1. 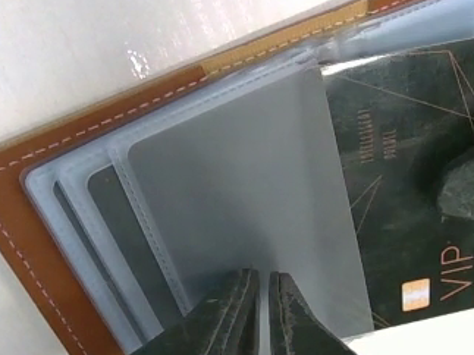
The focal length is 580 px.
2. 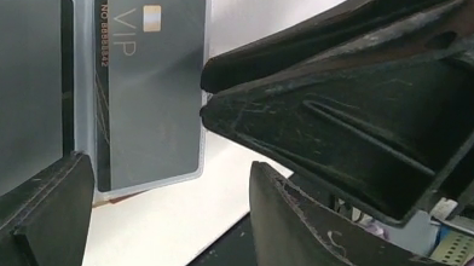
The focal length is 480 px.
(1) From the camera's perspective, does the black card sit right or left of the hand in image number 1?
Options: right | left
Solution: right
